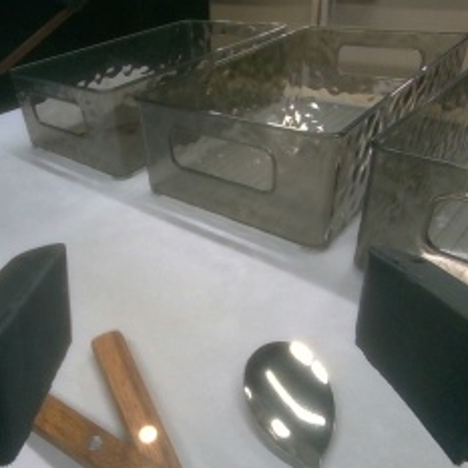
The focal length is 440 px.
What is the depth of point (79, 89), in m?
0.350
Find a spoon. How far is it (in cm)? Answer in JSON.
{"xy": [286, 376], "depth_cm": 18.8}
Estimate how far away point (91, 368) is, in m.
0.214
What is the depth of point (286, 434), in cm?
17.2
